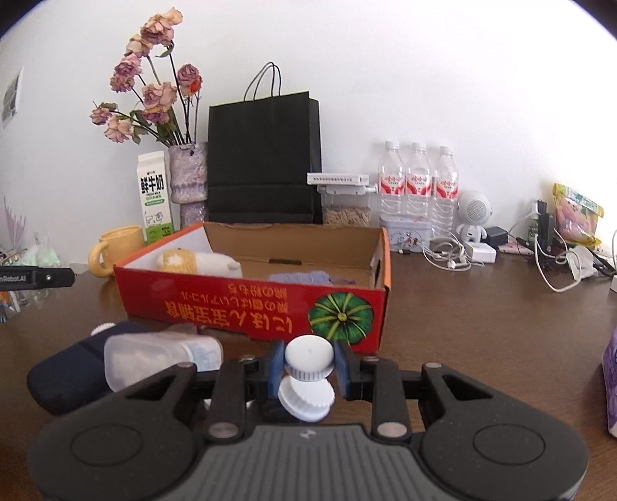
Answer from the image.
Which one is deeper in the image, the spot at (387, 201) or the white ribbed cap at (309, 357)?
The spot at (387, 201)
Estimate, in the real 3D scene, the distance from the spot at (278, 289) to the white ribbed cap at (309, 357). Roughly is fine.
14cm
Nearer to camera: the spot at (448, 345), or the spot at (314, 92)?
The spot at (448, 345)
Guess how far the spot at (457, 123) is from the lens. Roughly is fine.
54cm
